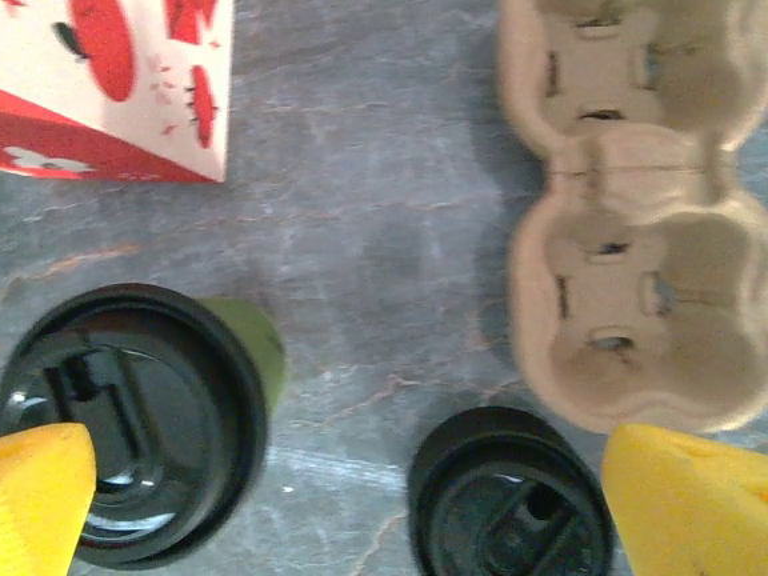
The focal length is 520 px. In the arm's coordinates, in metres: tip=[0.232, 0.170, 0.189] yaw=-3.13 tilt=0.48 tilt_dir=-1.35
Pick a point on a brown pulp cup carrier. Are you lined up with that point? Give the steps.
Brown pulp cup carrier: at (632, 55)
Spot straight below the gripper: (386, 326)
Error right in the picture ≈ 0.120 m
Error up in the picture ≈ 0.132 m
Picture right, in the arm's axes = (cos(yaw), sin(yaw)) = (cos(-3.13), sin(-3.13)) = (-1.000, -0.012)
Picture up, in the arm's axes = (-sin(yaw), cos(yaw)) = (0.012, -1.000)
Move = error right × picture right + error up × picture up = 0.120 × (-1.000, -0.012) + 0.132 × (0.012, -1.000) = (-0.118, -0.133) m
New position = tip + move = (0.232, 0.170) + (-0.118, -0.133) = (0.114, 0.037) m
Length of the move = √((-0.118)² + (-0.133)²) = 0.178 m
Lined up (within 0.02 m)? 0.178 ≥ 0.02, so no
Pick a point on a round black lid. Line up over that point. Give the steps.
Round black lid: at (132, 362)
Spot straight below the gripper: (386, 326)
Error right in the picture ≈ -0.069 m
Error up in the picture ≈ 0.005 m, after correcting for the viewing angle (in raw pixels, the point is below the landing spot)
Picture right, in the arm's axes = (cos(yaw), sin(yaw)) = (cos(-3.13), sin(-3.13)) = (-1.000, -0.012)
Picture up, in the arm's axes = (-sin(yaw), cos(yaw)) = (0.012, -1.000)
Move = error right × picture right + error up × picture up = -0.069 × (-1.000, -0.012) + 0.005 × (0.012, -1.000) = (0.069, -0.004) m
New position = tip + move = (0.232, 0.170) + (0.069, -0.004) = (0.301, 0.166) m
Length of the move = √(0.069² + (-0.004)²) = 0.069 m
Lined up to begin with (within 0.02 m)? 0.069 ≥ 0.02, so no
